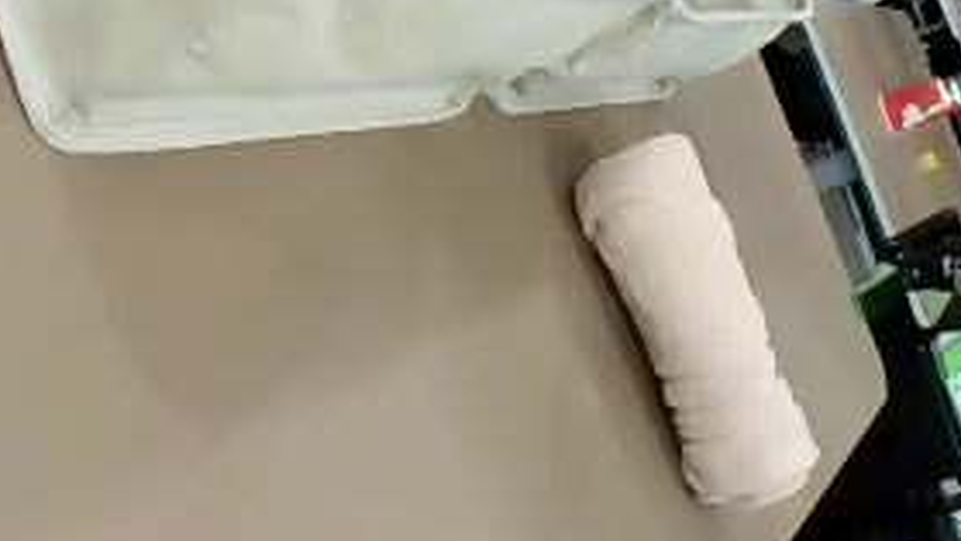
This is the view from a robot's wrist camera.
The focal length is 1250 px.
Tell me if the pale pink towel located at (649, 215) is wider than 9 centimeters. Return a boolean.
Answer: False
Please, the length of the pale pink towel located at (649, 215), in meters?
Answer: 0.207
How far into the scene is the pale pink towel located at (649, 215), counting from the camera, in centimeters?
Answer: 66.3
